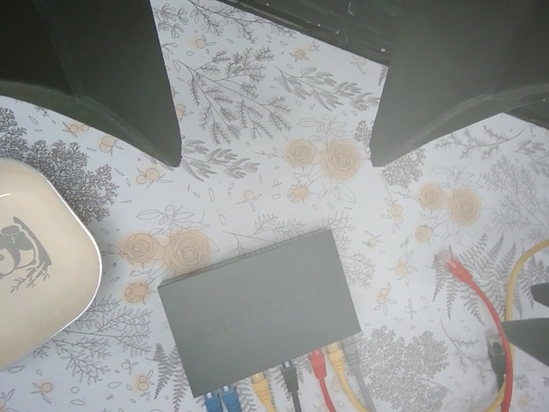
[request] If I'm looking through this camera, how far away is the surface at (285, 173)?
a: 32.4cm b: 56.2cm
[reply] a
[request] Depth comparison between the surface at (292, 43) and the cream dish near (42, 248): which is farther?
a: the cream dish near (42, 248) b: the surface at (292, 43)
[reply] b
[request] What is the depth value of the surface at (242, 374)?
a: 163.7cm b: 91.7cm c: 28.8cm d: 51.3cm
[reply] c
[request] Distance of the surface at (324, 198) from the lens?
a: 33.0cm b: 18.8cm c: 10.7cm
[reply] a
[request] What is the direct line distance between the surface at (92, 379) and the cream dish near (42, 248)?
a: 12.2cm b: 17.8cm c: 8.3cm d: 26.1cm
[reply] a
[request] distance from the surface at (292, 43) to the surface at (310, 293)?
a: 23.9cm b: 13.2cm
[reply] a
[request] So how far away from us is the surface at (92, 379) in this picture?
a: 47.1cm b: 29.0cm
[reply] b
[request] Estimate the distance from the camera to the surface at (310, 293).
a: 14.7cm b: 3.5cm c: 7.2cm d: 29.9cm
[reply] d
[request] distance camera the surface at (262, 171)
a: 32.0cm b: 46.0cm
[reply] a
